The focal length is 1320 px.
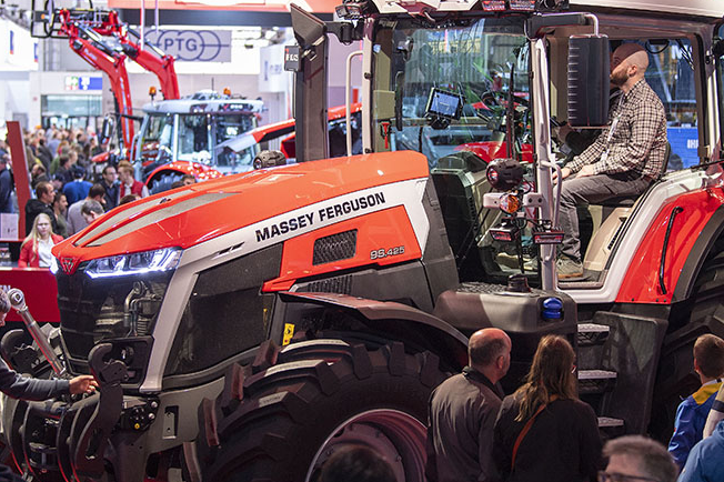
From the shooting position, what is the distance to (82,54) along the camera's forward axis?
24.4 m

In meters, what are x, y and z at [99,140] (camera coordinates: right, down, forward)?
(-6.25, -2.39, 31.50)

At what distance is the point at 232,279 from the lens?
5658mm

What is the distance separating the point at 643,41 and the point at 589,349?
1615 mm

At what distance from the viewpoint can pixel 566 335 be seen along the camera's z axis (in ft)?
19.9

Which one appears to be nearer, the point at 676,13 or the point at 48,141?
the point at 676,13

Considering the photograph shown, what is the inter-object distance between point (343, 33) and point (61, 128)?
34.4 meters

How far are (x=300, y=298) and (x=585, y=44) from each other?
1.61 meters

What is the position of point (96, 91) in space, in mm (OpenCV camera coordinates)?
(-8618, -4842, 42918)

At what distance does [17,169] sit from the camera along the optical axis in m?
14.4

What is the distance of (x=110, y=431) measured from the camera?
17.4 ft

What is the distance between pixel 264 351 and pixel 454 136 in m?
1.72

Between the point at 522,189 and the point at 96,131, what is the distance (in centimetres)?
3496

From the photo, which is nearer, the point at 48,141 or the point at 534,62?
the point at 534,62

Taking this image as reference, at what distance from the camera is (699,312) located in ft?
20.9

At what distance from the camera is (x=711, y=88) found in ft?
22.3

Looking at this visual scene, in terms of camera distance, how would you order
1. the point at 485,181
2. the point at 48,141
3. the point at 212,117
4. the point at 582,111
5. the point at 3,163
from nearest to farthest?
1. the point at 582,111
2. the point at 485,181
3. the point at 3,163
4. the point at 212,117
5. the point at 48,141

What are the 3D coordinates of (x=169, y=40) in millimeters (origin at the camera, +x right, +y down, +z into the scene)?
(-5745, -5980, 39448)

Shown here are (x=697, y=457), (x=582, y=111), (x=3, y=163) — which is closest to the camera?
(x=697, y=457)

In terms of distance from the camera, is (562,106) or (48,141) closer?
(562,106)

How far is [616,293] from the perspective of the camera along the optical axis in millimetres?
6311

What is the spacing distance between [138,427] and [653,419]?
8.47 ft

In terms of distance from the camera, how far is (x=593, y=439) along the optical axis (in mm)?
4752
